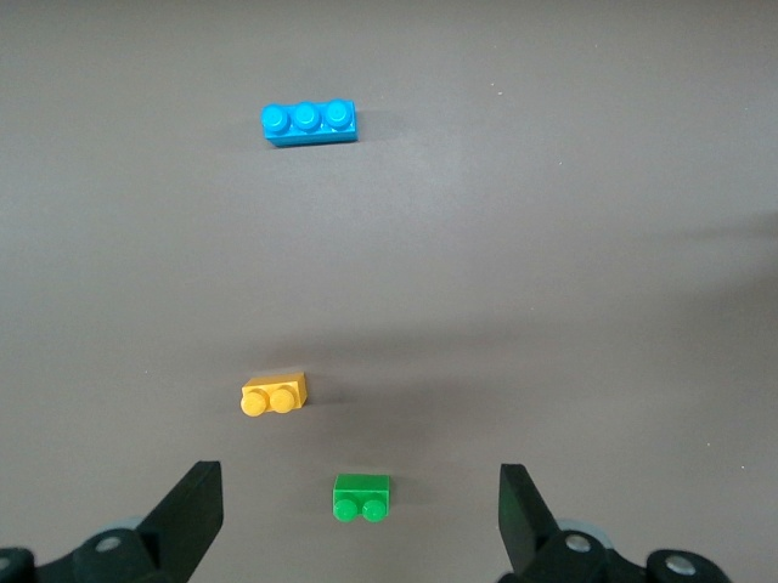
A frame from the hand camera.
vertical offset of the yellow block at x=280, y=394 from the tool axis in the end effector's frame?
down: 7.1 centimeters

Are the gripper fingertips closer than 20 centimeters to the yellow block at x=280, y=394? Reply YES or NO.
NO

